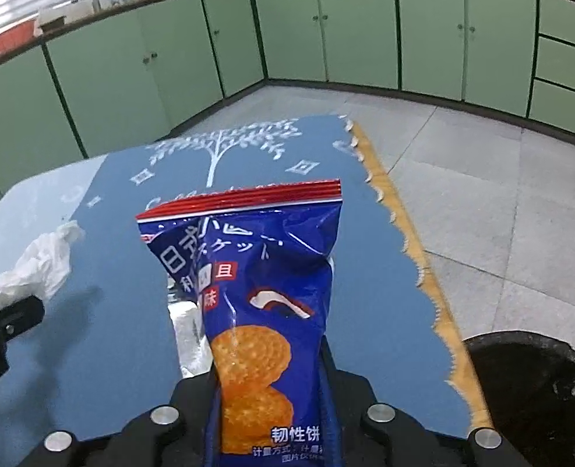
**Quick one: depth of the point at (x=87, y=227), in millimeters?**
Looks like 331 mm.

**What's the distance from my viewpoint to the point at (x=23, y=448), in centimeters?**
About 15.0 cm.

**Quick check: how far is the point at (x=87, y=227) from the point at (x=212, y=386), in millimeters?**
Close to 310 mm.

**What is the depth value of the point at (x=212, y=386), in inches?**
Somewhere near 3.5 in.

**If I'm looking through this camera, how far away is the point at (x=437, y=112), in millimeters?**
Close to 1723 mm.

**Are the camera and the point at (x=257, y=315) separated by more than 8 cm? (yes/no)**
Yes.

